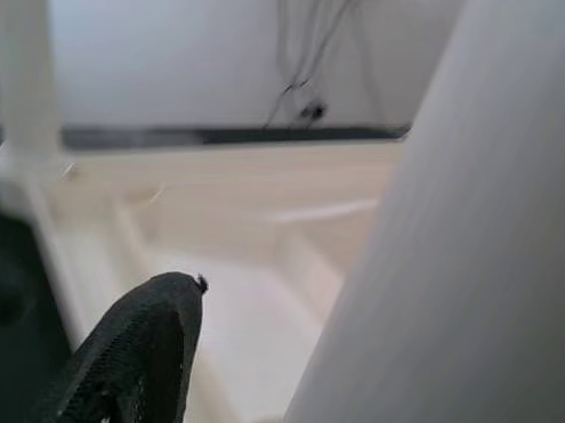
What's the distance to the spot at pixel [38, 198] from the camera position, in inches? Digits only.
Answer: 12
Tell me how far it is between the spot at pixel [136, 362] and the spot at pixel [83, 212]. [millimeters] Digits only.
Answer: 261
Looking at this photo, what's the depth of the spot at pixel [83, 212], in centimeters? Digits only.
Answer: 31
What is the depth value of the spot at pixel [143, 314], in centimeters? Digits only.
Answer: 8
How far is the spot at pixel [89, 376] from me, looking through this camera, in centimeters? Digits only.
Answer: 6
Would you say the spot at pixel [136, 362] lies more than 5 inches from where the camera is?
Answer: no
